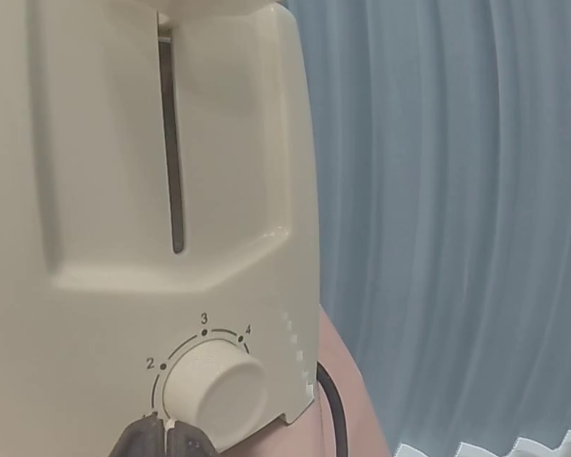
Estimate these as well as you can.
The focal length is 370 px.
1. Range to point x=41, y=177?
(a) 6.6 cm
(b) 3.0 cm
(a)
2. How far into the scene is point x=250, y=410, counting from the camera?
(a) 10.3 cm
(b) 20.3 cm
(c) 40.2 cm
(a)
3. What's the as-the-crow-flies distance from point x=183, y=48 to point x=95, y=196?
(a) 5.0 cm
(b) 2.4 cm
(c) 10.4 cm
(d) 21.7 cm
(a)
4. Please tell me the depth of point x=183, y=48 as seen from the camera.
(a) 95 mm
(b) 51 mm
(a)
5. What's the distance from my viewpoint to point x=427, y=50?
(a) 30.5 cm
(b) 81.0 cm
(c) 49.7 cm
(b)
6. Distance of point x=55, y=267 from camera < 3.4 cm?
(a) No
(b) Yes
(a)
